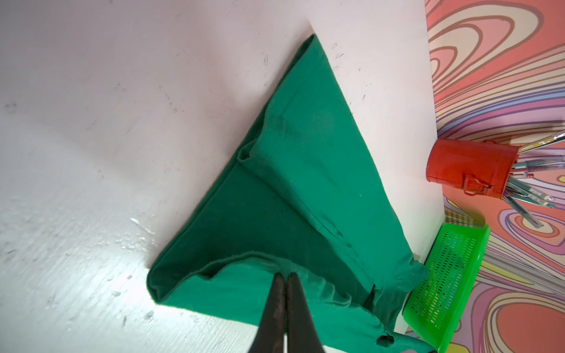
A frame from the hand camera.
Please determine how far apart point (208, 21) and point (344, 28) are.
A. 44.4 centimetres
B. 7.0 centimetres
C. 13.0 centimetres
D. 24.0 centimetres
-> C
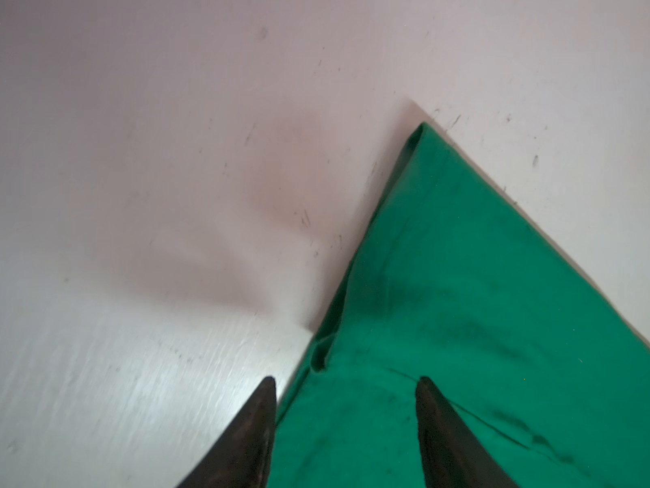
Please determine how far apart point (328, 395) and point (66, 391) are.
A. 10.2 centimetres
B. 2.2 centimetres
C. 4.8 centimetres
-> A
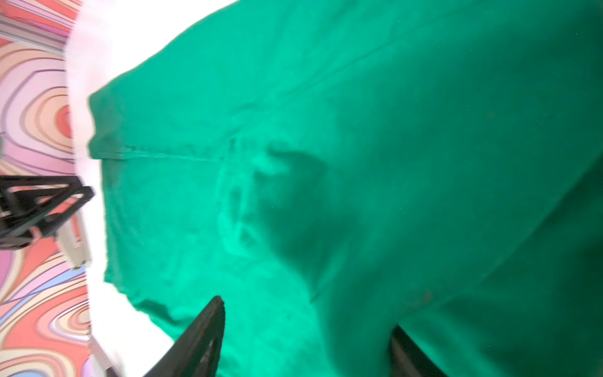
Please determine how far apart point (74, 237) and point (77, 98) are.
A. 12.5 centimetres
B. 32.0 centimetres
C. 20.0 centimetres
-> B
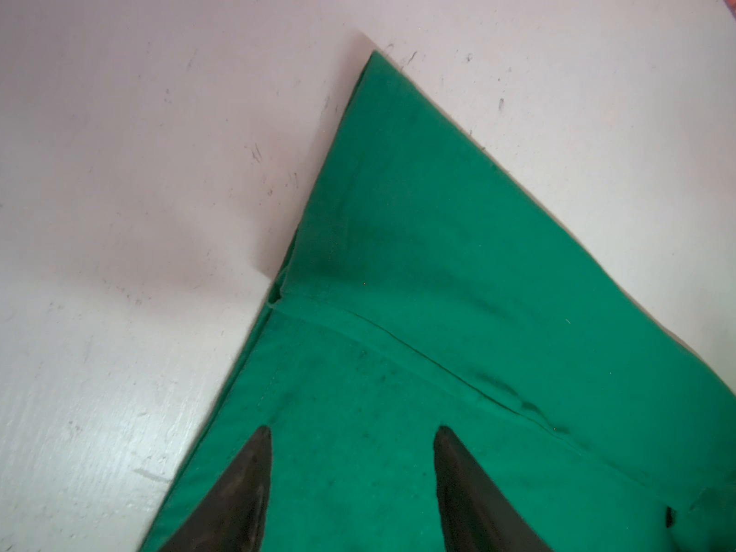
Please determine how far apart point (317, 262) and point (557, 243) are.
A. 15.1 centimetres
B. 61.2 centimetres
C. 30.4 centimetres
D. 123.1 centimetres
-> A
